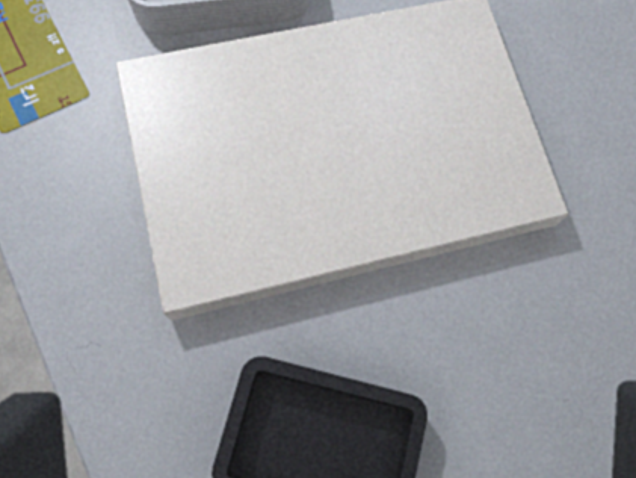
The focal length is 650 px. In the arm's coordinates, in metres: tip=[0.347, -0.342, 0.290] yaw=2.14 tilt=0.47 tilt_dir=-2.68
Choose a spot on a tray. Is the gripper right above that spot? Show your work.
Tray: pixel (321, 445)
Spot straight below the gripper: (319, 440)
Offset right in the picture ≈ 0.001 m
Offset up in the picture ≈ -0.002 m
Picture right, in the arm's axes = (cos(yaw), sin(yaw)) = (cos(2.14), sin(2.14)) = (-0.539, 0.842)
Picture up, in the arm's axes = (-sin(yaw), cos(yaw)) = (-0.842, -0.539)
Move = offset right · picture right + offset up · picture up = 0.001 · (-0.539, 0.842) + (-0.002) · (-0.842, -0.539) = (0.001, 0.002) m
New position = tip + move = (0.347, -0.342) + (0.001, 0.002) = (0.348, -0.340) m
Distance to move = √(0.001² + 0.002²) = 0.002 m
Lined up (within 0.02 m)? 0.002 < 0.02, so yes
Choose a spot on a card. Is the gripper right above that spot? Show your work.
Card: pixel (18, 59)
Spot straight below the gripper: (319, 440)
Offset right in the picture ≈ -0.177 m
Offset up in the picture ≈ 0.217 m
Picture right, in the arm's axes = (cos(yaw), sin(yaw)) = (cos(2.14), sin(2.14)) = (-0.539, 0.842)
Picture up, in the arm's axes = (-sin(yaw), cos(yaw)) = (-0.842, -0.539)
Move = offset right · picture right + offset up · picture up = -0.177 · (-0.539, 0.842) + 0.217 · (-0.842, -0.539) = (-0.087, -0.266) m
New position = tip + move = (0.347, -0.342) + (-0.087, -0.266) = (0.260, -0.608) m
Distance to move = √((-0.087)² + (-0.266)²) = 0.280 m
Lined up (within 0.02 m)? 0.280 ≥ 0.02, so no
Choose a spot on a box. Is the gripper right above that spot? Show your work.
Box: pixel (331, 153)
Spot straight below the gripper: (319, 440)
Offset right in the picture ≈ 0.007 m
Offset up in the picture ≈ 0.151 m
Picture right, in the arm's axes = (cos(yaw), sin(yaw)) = (cos(2.14), sin(2.14)) = (-0.539, 0.842)
Picture up, in the arm's axes = (-sin(yaw), cos(yaw)) = (-0.842, -0.539)
Move = offset right · picture right + offset up · picture up = 0.007 · (-0.539, 0.842) + 0.151 · (-0.842, -0.539) = (-0.131, -0.075) m
New position = tip + move = (0.347, -0.342) + (-0.131, -0.075) = (0.216, -0.417) m
Distance to move = √((-0.131)² + (-0.075)²) = 0.151 m
Lined up (within 0.02 m)? 0.151 ≥ 0.02, so no
